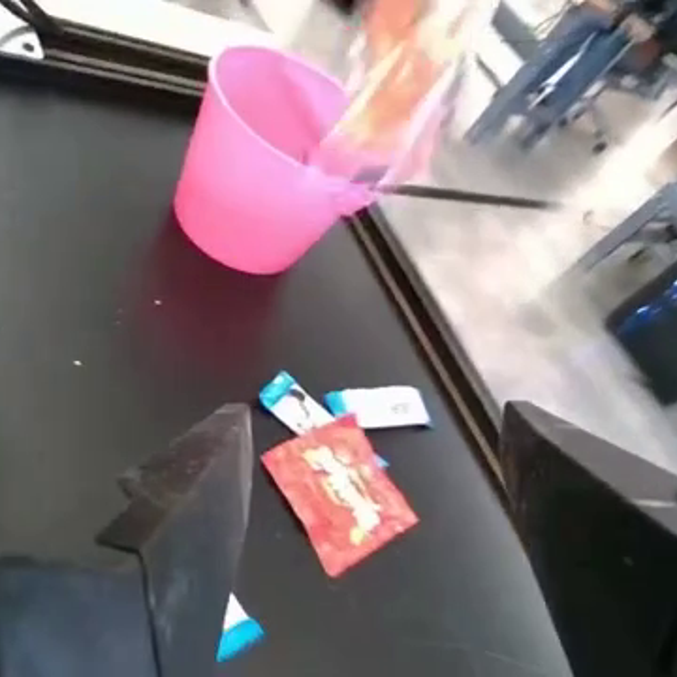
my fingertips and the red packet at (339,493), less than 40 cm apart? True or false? true
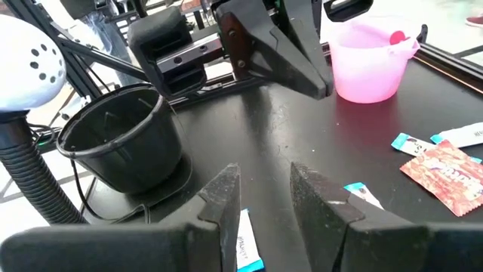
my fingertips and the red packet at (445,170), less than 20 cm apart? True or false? false
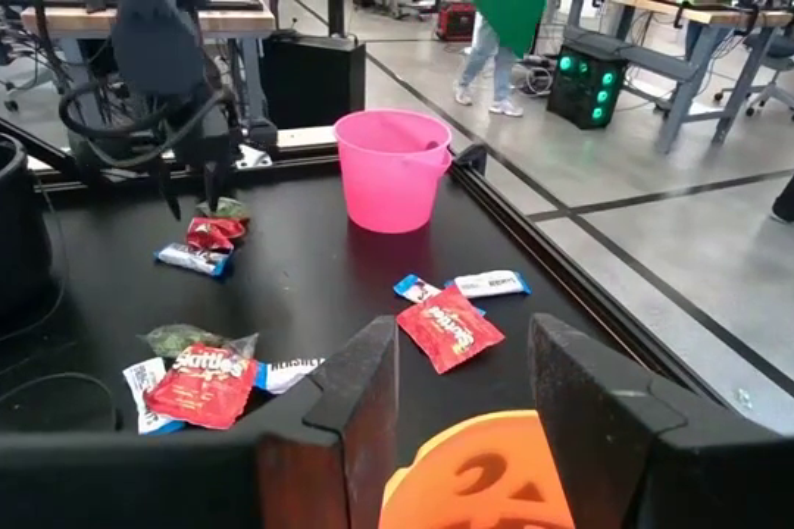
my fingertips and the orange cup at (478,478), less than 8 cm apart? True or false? false
